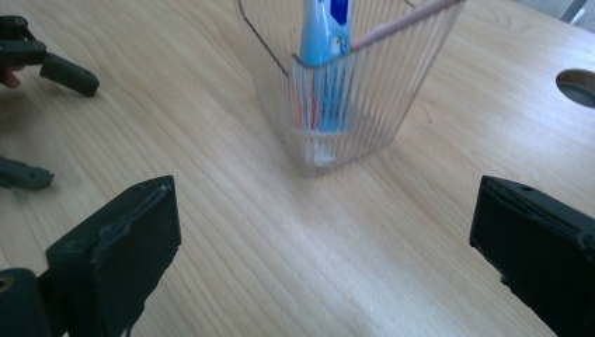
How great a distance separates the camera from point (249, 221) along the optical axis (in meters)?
0.209

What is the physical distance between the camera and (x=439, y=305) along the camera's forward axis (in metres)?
0.178

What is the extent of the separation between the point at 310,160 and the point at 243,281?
0.291ft

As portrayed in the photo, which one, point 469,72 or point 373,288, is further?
point 469,72

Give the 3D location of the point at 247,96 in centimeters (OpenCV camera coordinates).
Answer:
(-4.4, -6.4, 27.1)

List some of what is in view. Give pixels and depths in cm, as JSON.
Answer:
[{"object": "brush handle", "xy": [407, 21], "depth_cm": 14.7}, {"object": "cup", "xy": [344, 111], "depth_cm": 17.8}, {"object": "tube", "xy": [323, 42], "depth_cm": 18.1}]

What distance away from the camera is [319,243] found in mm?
199

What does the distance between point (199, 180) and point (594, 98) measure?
0.353 m

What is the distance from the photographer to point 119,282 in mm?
62

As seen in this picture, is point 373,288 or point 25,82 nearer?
point 373,288

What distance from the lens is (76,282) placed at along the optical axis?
2.16 inches

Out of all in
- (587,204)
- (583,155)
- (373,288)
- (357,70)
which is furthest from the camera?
(583,155)

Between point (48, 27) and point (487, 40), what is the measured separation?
46.8cm

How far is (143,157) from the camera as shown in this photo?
23.9 cm

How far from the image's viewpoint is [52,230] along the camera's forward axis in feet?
0.683

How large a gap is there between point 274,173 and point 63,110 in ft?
0.661

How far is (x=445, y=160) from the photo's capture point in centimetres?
23.1

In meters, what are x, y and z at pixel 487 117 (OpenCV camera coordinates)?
(0.159, -0.042, 0.252)
